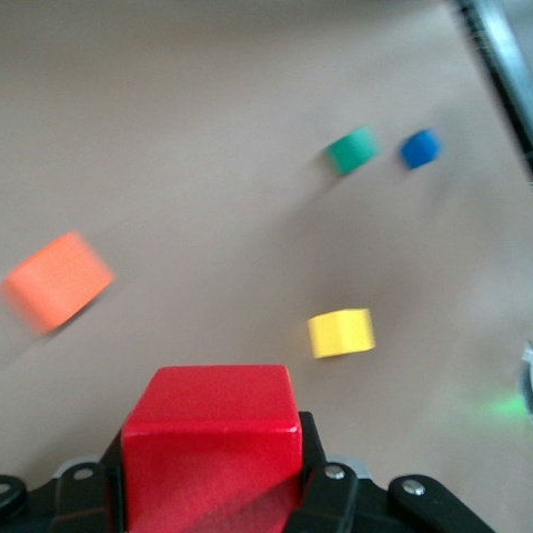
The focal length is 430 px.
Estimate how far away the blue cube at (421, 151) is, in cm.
78.8
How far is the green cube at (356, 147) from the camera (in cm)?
64.0
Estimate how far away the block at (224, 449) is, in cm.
11.3
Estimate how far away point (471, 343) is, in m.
0.806
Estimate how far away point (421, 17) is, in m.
1.152
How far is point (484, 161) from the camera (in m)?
1.151
